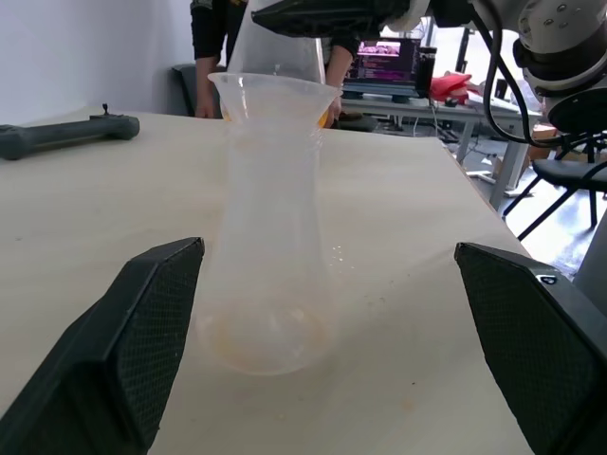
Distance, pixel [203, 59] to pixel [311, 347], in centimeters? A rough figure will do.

I get 99 cm.

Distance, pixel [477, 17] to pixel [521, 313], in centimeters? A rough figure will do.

I get 27 cm.

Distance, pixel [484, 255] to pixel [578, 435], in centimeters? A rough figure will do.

I get 4 cm.

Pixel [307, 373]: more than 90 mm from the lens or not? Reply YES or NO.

YES

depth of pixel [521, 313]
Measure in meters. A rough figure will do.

0.07 m, roughly.

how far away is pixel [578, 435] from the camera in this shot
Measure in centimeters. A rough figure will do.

It's roughly 6 cm from the lens.

